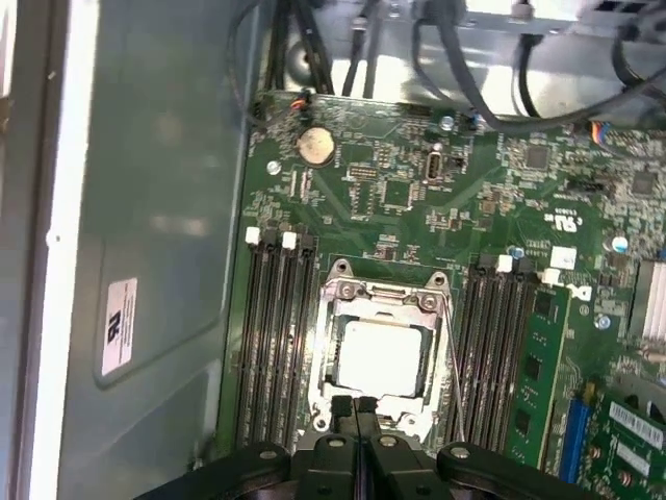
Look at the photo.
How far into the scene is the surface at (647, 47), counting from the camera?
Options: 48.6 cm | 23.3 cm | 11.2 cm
23.3 cm

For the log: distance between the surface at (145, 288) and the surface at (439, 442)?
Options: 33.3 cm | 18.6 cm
18.6 cm

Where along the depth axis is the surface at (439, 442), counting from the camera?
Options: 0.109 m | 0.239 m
0.239 m

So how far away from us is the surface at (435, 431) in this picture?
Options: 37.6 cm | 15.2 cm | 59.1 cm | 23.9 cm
23.9 cm

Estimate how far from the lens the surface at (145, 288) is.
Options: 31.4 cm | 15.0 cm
15.0 cm

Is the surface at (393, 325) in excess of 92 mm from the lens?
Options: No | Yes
Yes

